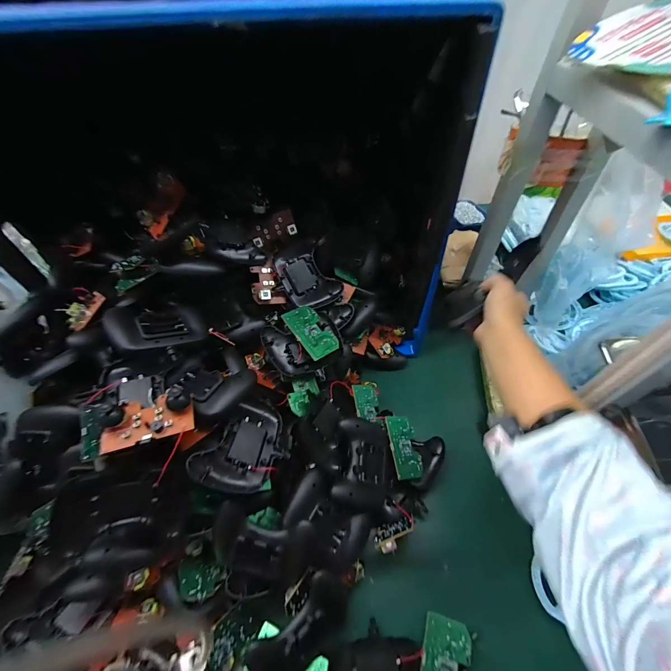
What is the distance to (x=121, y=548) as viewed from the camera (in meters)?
0.398

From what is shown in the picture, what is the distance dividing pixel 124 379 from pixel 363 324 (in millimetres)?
370

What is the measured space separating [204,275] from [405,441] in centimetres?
39.1

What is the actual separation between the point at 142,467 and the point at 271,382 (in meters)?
0.200

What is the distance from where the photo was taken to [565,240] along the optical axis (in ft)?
2.018

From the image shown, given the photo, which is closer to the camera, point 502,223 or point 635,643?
point 635,643

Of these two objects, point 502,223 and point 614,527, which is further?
point 502,223

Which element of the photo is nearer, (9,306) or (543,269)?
(9,306)

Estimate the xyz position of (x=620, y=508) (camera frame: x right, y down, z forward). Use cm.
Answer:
(20.3, 12.3, 23.7)

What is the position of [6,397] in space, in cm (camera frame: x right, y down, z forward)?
(-49.7, 9.3, 50.4)

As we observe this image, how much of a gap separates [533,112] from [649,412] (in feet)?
1.673

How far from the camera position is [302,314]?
0.532m

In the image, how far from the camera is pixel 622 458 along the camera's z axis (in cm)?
26.3

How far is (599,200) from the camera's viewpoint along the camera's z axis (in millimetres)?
578

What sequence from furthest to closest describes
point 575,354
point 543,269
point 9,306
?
1. point 543,269
2. point 9,306
3. point 575,354

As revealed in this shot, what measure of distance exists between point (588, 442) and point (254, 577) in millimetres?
391

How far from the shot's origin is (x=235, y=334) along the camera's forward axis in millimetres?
542

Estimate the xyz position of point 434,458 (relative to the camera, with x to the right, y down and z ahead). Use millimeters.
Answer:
(161, 200, 543)

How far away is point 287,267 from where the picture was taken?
22.17 inches

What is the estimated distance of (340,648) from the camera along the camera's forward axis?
0.413 m

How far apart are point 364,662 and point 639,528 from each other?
365 millimetres

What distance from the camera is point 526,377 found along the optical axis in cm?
34.0

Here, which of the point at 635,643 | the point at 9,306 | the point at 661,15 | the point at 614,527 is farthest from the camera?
the point at 9,306
